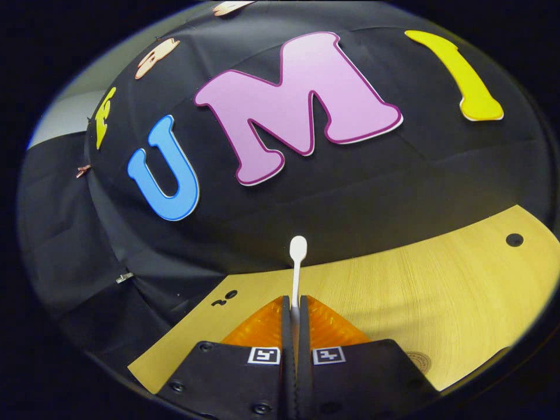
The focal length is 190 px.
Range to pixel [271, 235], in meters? 0.486 m
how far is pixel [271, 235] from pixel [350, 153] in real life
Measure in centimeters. 30.0 cm
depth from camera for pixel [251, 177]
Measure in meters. 0.398 m
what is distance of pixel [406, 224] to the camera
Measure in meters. 0.361 m
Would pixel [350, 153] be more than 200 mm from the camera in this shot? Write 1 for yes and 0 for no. 1
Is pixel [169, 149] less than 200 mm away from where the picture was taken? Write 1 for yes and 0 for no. 0
